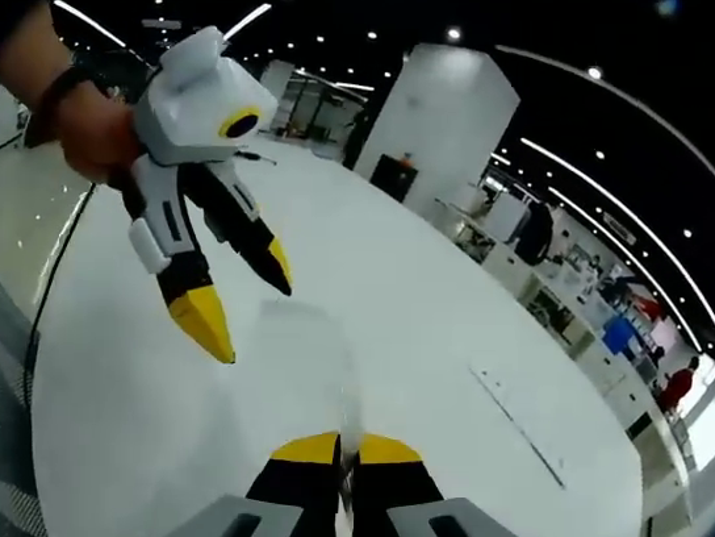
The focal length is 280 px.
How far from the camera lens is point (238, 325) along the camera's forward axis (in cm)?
29.9

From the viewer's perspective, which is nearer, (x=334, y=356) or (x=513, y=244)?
(x=334, y=356)

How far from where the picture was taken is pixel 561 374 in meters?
0.596

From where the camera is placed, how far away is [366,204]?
3.367ft

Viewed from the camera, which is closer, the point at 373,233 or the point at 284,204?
the point at 284,204

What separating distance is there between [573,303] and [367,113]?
2665mm

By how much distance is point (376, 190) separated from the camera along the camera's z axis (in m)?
1.377

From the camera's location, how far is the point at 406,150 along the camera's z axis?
2322 mm

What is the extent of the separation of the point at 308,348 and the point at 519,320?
72.9 cm

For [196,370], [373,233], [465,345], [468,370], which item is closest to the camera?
[196,370]

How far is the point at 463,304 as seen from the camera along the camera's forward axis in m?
0.649

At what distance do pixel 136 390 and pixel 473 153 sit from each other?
287.4cm

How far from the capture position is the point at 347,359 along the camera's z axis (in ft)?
1.090

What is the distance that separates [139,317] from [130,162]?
0.674 feet

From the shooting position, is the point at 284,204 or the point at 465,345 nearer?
the point at 465,345

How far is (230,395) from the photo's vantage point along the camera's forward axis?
8.71 inches

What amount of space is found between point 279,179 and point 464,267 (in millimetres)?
699

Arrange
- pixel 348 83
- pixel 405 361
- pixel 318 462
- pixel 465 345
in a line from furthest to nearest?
pixel 348 83 → pixel 465 345 → pixel 405 361 → pixel 318 462

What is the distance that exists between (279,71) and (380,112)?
335.7 centimetres

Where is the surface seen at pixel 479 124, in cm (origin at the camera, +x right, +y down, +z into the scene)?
(118.5, -142.4, 225.7)

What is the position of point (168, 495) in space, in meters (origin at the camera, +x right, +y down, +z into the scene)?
(-0.139, 0.164, 0.115)

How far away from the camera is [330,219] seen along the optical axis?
0.728 meters

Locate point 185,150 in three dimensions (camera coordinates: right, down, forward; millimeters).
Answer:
(-92, -67, 121)
